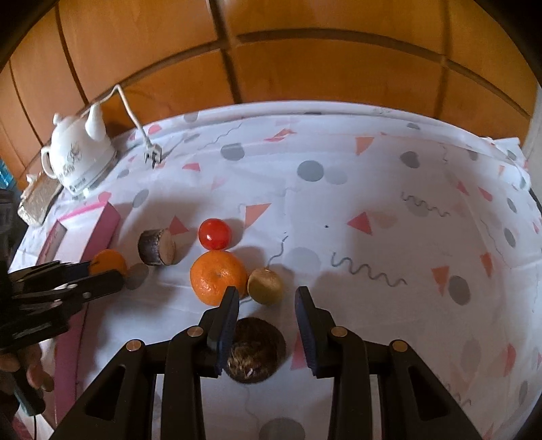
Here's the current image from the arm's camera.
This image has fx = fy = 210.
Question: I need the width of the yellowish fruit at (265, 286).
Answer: 2.5cm.

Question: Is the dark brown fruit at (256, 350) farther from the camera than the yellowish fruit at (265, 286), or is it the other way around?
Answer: The yellowish fruit.

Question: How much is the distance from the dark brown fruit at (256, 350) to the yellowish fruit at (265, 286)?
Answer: 4.4cm.

